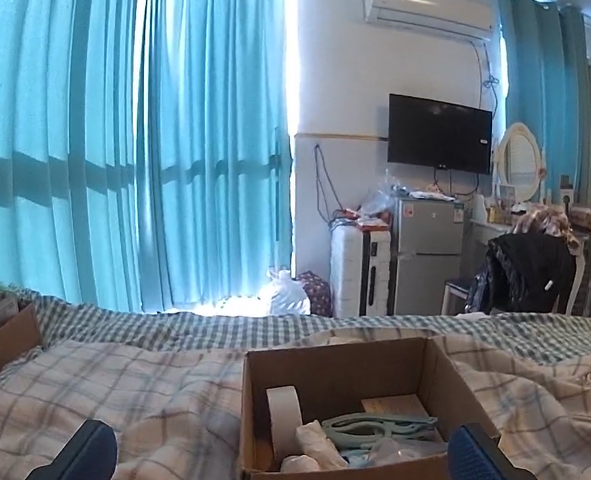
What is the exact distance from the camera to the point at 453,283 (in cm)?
185.0

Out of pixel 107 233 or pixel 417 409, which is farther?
pixel 107 233

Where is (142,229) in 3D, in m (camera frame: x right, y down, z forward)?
(-0.945, -0.084, 2.382)

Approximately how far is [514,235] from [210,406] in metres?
1.48

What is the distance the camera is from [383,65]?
2346 mm

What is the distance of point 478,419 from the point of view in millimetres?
310

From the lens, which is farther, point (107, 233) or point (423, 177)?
point (423, 177)

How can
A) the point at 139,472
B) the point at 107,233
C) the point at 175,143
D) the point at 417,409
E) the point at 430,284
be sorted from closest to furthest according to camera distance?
the point at 139,472
the point at 417,409
the point at 107,233
the point at 430,284
the point at 175,143

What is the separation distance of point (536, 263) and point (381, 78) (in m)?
1.51

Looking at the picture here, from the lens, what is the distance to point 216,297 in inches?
102.28

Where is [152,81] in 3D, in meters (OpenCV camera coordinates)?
(-0.870, -1.028, 2.290)

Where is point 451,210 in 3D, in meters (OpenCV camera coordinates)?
(0.880, -0.191, 2.164)

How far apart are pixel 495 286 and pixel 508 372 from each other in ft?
3.65

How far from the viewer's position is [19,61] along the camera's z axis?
97.2cm

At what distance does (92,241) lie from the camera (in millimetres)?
1637

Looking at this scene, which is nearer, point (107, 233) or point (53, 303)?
point (53, 303)

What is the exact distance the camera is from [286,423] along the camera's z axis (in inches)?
14.21

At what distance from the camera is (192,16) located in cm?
229.7

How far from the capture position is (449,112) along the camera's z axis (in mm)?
2355

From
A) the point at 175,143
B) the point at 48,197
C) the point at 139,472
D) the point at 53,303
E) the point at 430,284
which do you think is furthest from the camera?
the point at 175,143

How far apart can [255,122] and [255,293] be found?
3.634 ft

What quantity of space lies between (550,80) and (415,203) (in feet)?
5.34

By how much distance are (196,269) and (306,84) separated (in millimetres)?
1368
